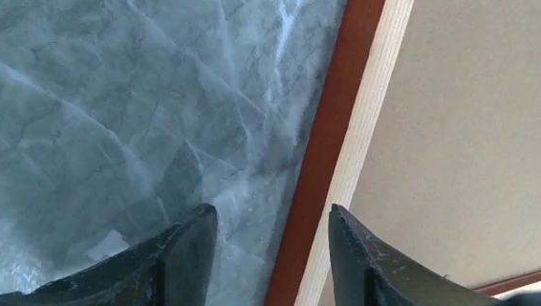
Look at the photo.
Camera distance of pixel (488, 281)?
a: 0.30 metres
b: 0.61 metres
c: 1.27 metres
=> a
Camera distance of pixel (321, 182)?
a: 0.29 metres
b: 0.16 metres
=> b
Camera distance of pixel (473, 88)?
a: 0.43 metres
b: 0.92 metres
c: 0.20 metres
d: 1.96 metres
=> c
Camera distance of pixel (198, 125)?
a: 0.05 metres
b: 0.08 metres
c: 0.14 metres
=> c
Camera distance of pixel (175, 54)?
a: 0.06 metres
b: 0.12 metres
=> b
